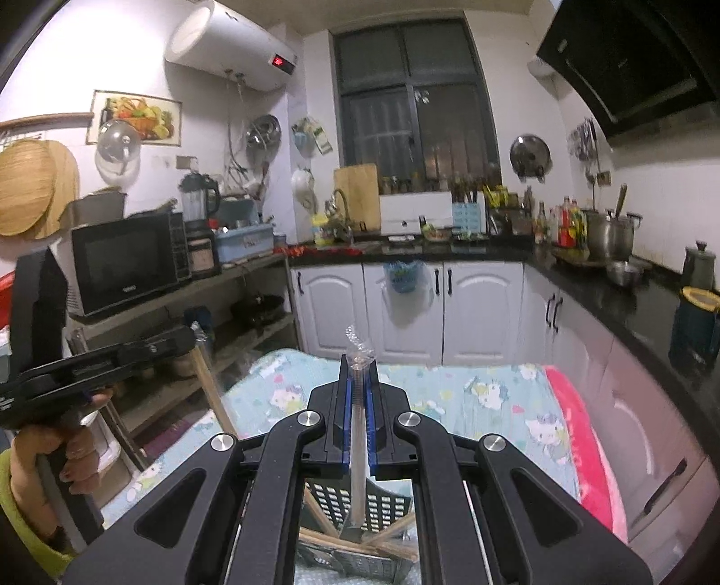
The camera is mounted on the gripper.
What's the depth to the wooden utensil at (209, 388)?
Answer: That's 188 millimeters.
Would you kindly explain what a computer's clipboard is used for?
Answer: It temporarily holds copied or cut data so that it can be pasted elsewhere.
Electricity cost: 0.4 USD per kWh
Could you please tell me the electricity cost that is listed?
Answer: 0.4 USD per kWh
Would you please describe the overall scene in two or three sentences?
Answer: This is a kitchen with white cabinets, a dark countertop and a tall window at the back. A table in the middle is covered with a light blue patterned cloth with a pink edge, and a perforated basket holding sticks sits near the front. A hand holds a dark device on the left, and black gripper jaws reach in from the bottom.
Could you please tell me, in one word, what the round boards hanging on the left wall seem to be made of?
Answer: Wood
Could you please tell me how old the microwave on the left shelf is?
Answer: I'm sorry, but the photo can't show how old the microwave is.
